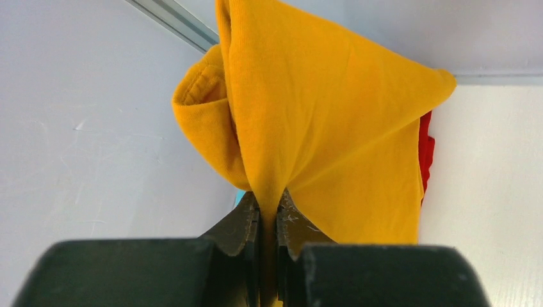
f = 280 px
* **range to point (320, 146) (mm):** 150
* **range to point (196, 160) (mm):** 495
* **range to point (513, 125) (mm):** 315
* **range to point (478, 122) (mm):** 335
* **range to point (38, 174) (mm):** 321
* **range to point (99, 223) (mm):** 384
